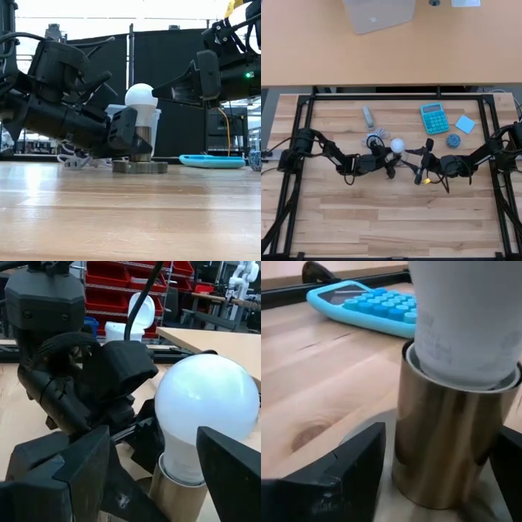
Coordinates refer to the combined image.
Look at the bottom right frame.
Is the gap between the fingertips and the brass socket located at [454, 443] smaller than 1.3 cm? No.
